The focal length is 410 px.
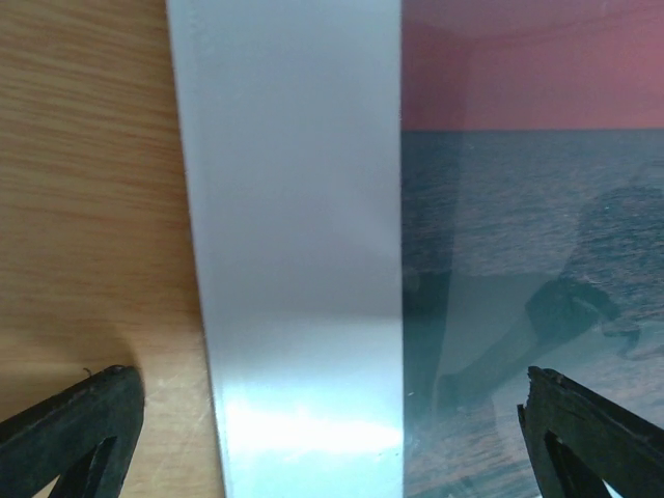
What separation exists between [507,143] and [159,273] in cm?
9.7

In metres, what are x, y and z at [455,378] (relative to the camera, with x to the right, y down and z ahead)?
(0.039, 0.041, 0.125)

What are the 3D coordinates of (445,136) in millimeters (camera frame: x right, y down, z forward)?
(30, -28, 105)

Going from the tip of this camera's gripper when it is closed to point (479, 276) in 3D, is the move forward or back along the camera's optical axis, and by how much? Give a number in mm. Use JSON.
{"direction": "forward", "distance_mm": 23}

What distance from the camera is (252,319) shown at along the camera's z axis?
0.101 meters

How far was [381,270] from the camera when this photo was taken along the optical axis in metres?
0.108

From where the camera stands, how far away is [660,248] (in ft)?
0.462

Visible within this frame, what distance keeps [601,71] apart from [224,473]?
0.155 m

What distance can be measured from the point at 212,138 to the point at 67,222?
1.38 inches

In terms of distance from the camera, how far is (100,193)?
8.5cm

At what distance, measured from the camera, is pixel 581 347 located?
14.0 centimetres

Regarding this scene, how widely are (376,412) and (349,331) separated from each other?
28 mm

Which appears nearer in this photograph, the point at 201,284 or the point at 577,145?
the point at 201,284

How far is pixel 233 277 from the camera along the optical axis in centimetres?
9.7

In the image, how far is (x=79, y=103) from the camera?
0.081 metres

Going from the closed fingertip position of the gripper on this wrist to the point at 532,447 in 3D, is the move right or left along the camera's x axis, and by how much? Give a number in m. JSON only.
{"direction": "right", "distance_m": 0.044}

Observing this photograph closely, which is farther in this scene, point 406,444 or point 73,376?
point 406,444

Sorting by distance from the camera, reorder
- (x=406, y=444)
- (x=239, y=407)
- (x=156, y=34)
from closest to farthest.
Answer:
1. (x=156, y=34)
2. (x=239, y=407)
3. (x=406, y=444)

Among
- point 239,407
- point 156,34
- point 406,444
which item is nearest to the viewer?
point 156,34

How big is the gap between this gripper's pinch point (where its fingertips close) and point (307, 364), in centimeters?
1.4

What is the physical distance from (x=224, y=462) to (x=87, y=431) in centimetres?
4.4

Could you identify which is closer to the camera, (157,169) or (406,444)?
(157,169)

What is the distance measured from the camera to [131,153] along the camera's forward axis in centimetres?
8.6

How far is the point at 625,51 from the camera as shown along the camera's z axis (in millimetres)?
117

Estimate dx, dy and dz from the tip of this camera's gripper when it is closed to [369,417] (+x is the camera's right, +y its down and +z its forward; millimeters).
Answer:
(11, 16, 23)

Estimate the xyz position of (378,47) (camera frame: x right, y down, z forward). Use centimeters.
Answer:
(1.2, -4.7, 9.5)
